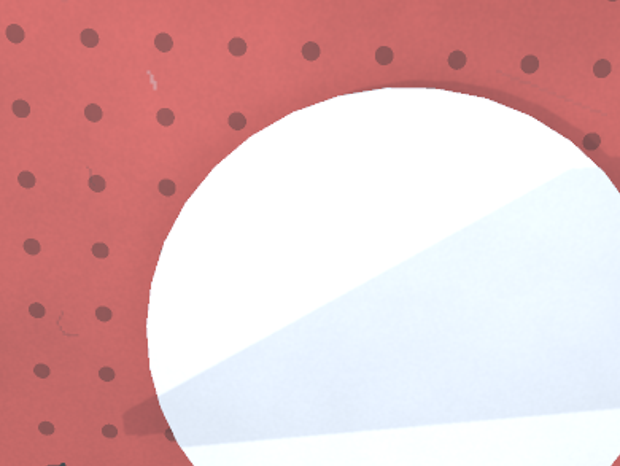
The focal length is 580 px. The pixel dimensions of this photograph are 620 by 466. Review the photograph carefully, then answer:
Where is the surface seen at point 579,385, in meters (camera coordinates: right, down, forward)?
(0.047, 0.026, 0.096)

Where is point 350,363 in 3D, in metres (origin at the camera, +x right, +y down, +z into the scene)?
(0.007, 0.022, 0.099)

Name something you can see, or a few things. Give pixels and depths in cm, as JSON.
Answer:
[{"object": "coaster", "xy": [404, 326], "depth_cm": 9.6}]

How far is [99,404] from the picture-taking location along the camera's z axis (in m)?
0.110

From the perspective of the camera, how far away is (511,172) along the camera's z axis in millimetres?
88

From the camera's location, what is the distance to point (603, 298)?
0.091 metres

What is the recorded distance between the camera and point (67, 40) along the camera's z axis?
9.4cm

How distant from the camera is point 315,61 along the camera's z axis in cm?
9.1

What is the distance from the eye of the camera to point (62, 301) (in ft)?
0.347

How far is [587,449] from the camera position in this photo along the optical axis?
0.099m

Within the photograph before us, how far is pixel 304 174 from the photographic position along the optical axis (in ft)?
0.300
